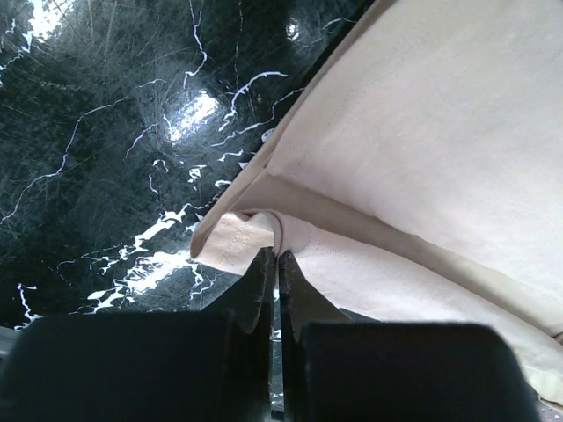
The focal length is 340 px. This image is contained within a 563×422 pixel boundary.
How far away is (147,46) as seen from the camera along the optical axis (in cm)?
13.3

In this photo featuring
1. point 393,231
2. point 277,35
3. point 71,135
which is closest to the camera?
point 277,35

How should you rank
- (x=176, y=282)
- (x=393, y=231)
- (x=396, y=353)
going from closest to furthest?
1. (x=396, y=353)
2. (x=393, y=231)
3. (x=176, y=282)

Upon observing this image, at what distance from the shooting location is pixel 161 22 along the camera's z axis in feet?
0.418

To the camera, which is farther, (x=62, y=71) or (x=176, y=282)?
(x=176, y=282)

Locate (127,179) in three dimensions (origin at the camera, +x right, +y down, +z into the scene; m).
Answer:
(-0.080, -0.018, 0.176)

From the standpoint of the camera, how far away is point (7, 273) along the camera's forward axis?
218mm

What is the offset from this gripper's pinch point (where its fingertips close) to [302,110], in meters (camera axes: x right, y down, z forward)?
(0.010, -0.065, 0.003)

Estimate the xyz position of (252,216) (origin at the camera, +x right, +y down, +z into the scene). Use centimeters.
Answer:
(-1.6, 0.1, 18.3)

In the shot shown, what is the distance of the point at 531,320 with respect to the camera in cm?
33.6

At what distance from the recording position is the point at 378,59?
13.8 centimetres

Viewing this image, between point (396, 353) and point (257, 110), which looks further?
point (257, 110)

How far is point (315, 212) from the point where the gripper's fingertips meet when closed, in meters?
0.055

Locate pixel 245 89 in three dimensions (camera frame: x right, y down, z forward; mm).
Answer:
(-16, -54, 149)

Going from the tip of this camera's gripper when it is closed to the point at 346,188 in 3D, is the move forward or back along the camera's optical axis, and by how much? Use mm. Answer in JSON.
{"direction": "forward", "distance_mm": 38}

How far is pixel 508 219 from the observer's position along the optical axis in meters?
0.220

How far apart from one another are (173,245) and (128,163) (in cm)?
6.4

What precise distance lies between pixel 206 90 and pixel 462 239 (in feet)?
0.621

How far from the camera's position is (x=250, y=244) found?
0.199 meters

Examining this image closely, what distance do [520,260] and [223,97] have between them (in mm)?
247

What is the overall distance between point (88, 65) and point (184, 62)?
38mm

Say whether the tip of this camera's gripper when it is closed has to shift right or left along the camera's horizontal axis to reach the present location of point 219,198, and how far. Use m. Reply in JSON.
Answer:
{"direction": "left", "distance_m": 0.033}

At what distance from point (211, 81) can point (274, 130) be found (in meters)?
0.036

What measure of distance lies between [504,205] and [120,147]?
22.1cm

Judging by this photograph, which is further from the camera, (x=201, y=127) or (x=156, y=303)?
(x=156, y=303)

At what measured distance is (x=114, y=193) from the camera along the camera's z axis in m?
0.181

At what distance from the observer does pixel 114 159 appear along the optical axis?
0.167m
